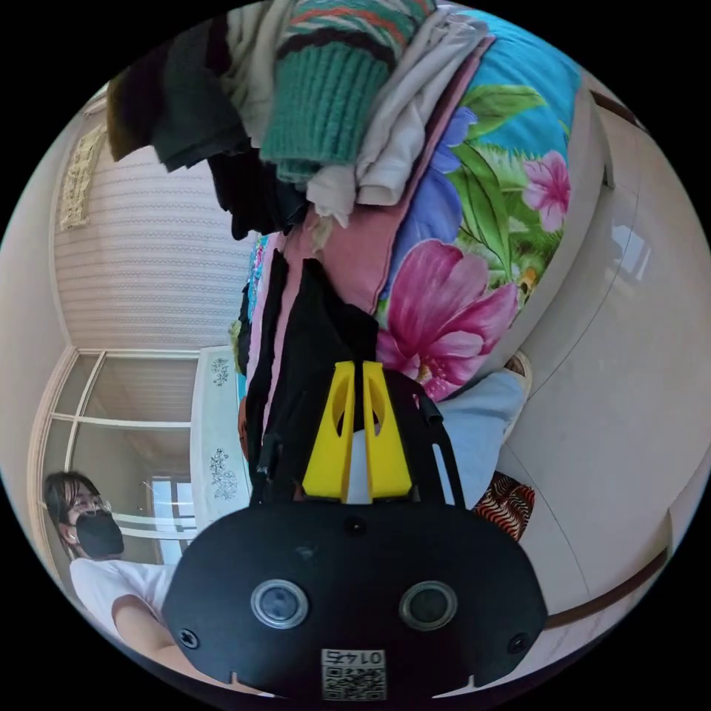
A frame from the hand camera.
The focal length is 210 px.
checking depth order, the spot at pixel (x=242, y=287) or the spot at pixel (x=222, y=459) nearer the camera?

The spot at pixel (x=222, y=459) is nearer.

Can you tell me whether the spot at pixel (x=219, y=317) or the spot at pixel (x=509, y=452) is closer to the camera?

The spot at pixel (x=509, y=452) is in front.

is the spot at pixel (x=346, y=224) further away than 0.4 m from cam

no

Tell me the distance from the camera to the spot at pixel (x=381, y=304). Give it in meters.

About 0.21 m from the camera.

